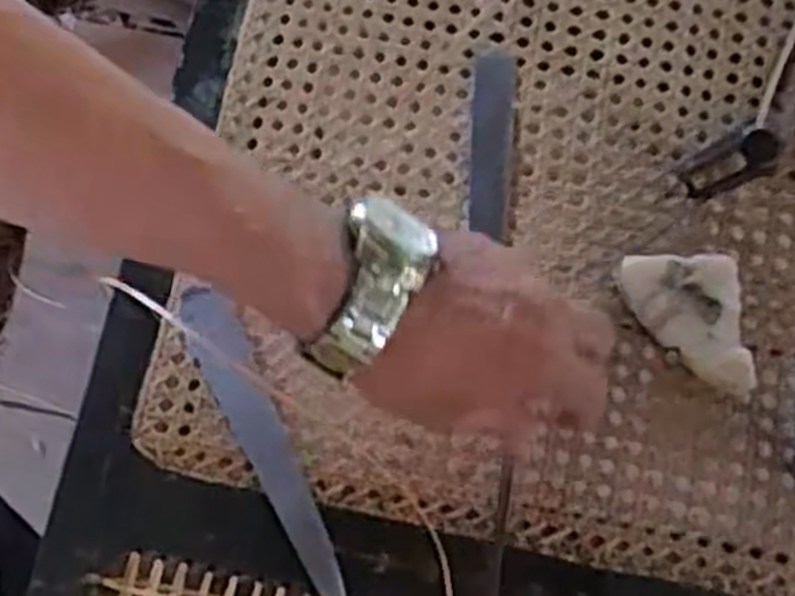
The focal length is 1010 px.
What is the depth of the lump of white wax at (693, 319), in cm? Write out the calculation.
Edges: (723, 253), (723, 395)
True size ≈ 7.3 cm
Size in the image = 395 − 253 = 142 px
Depth = focal length × true size ÷ size in the image = 1010 × 7.3 ÷ 142 = 51.9 cm
